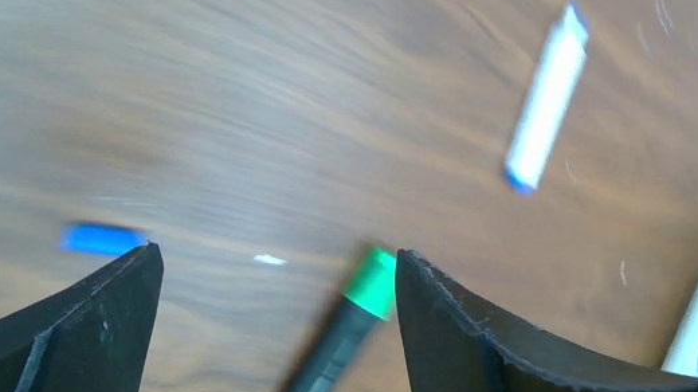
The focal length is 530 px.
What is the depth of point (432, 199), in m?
0.31
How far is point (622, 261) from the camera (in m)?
0.38
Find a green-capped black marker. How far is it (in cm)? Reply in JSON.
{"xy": [367, 302], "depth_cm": 28.6}
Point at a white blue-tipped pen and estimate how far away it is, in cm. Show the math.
Pixel: (563, 57)
Endpoints: (518, 190), (579, 11)
Span in pixels = √((579 - 518)² + (190 - 11)²) = 189 px
Physical span ≈ 11.5 cm
Depth = focal length · physical span / span in pixels = 530 · 11.5 / 189 = 32.2 cm
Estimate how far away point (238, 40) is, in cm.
24.6
